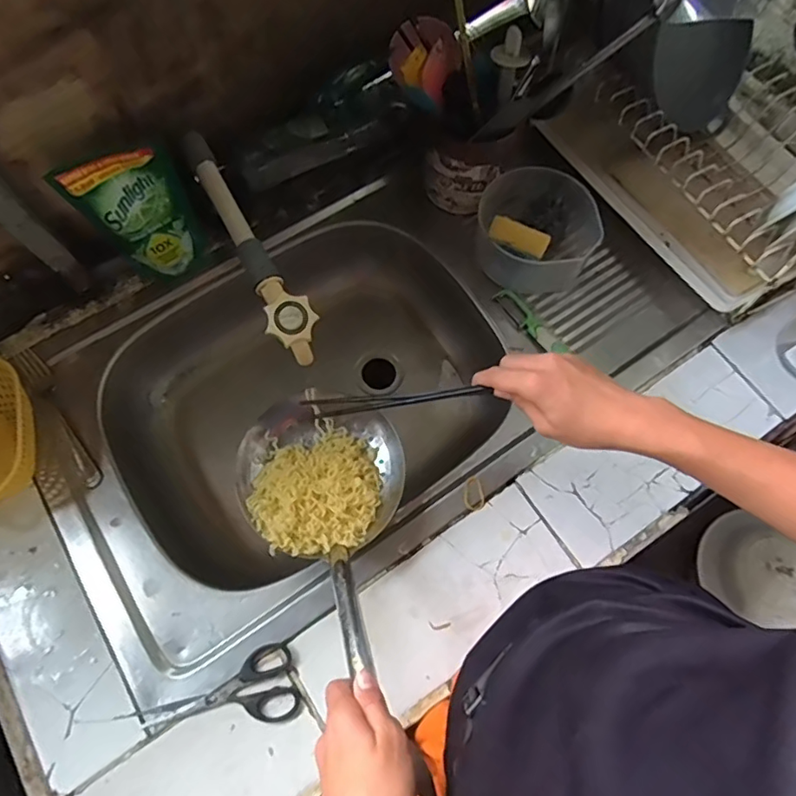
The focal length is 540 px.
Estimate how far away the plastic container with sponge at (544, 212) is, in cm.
67.8
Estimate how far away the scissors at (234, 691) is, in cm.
52.6
